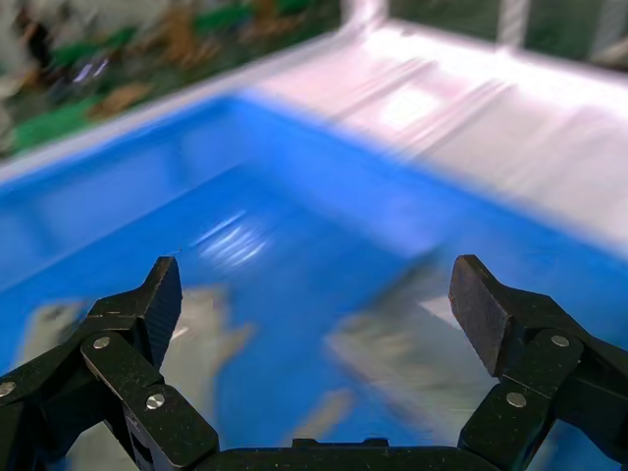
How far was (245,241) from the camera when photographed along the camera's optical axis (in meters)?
0.36

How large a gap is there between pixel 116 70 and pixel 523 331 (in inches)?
130.11

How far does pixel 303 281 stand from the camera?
32.6 centimetres

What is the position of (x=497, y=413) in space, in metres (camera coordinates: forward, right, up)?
(0.083, 0.035, -0.034)

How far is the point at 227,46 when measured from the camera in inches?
119.69

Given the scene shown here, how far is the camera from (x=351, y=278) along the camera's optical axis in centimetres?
32.6

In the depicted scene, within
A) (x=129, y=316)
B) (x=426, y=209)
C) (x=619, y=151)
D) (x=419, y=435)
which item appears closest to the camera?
(x=129, y=316)

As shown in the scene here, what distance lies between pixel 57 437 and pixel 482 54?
67.5 cm

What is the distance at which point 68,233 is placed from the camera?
34.0cm

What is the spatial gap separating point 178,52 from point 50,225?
10.254 feet

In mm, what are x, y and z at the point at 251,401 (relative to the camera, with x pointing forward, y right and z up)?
(254, -38, -100)

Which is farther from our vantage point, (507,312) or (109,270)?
(109,270)

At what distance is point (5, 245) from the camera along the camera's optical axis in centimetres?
30.7

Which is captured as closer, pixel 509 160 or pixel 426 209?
pixel 426 209

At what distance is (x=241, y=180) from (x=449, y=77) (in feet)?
1.21

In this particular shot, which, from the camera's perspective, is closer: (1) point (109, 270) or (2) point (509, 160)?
(1) point (109, 270)

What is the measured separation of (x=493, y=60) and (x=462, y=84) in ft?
0.19

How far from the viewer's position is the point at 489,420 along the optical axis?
0.267 ft

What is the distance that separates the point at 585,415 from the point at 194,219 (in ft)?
1.09

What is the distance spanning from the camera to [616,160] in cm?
44.2

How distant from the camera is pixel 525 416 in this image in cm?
8.3

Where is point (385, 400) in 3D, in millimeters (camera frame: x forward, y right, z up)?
(251, 41, -97)

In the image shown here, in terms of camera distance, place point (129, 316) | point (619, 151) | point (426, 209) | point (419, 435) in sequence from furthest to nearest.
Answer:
point (619, 151)
point (426, 209)
point (419, 435)
point (129, 316)
